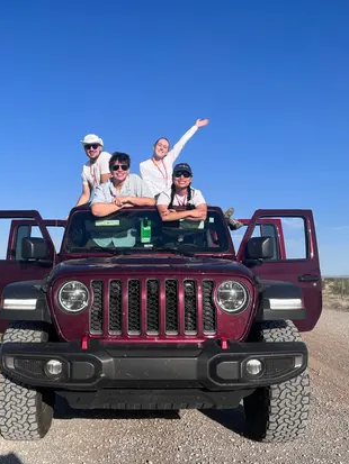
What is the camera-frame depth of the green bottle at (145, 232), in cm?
479.3
